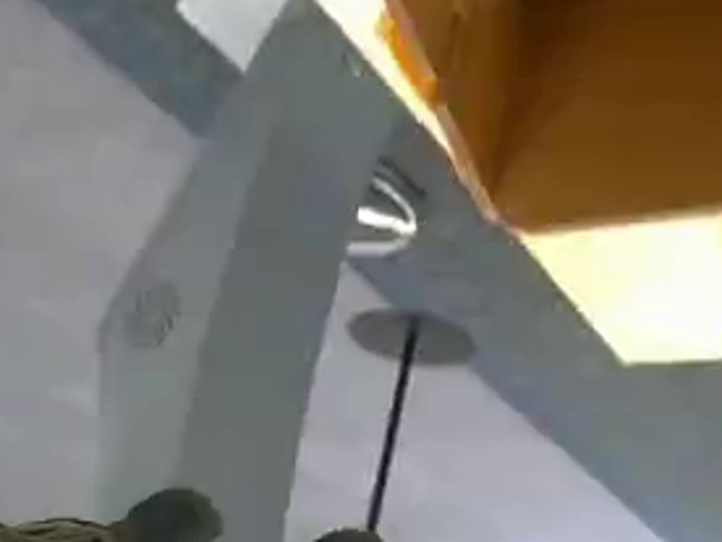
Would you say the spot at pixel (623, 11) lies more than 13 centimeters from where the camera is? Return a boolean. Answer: True
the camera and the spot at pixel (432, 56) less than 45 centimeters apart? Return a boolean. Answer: True
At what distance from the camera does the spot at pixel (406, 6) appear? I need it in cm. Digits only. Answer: 22.7
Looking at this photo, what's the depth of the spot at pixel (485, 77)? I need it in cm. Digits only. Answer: 25.2
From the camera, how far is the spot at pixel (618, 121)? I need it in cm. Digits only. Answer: 24.3
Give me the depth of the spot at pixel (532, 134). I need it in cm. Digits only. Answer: 25.4
